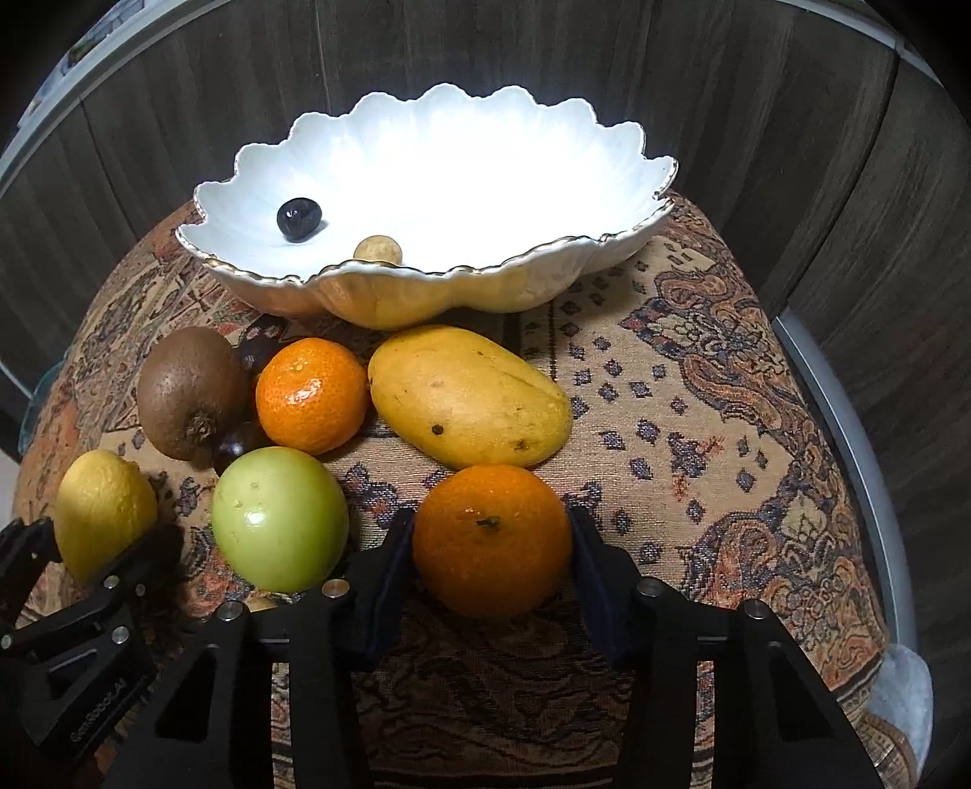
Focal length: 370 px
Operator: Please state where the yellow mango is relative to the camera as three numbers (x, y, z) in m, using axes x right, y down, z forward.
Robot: (-0.013, -0.009, 0.117)
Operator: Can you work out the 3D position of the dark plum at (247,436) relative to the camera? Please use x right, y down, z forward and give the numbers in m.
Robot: (-0.092, 0.007, 0.120)
